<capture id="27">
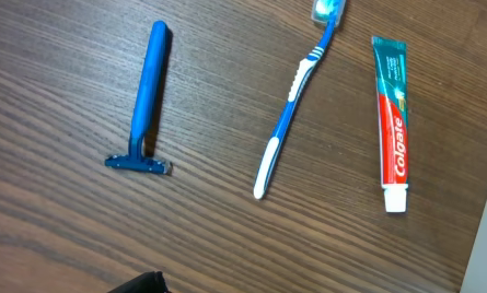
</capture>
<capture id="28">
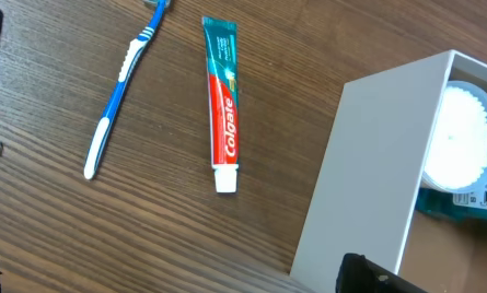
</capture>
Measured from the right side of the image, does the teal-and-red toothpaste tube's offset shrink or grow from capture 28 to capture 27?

shrink

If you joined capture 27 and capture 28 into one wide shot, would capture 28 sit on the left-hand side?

no

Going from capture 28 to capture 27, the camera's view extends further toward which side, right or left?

left

